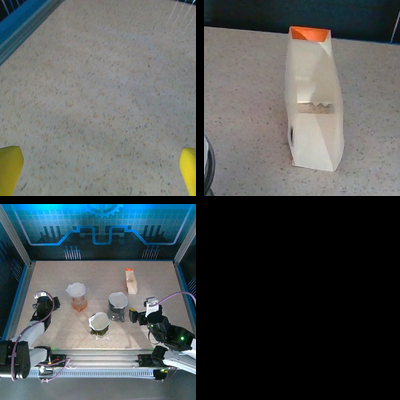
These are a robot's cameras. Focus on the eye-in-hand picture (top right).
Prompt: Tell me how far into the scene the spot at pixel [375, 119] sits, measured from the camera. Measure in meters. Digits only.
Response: 0.517

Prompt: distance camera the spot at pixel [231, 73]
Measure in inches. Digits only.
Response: 22.7

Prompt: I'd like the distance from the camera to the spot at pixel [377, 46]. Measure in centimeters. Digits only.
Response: 66.7

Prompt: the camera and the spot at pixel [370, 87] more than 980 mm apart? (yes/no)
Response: No

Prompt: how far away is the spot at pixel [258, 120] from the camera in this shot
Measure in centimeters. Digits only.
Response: 49.6

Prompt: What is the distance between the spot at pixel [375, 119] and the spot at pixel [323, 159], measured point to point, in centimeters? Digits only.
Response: 11.5

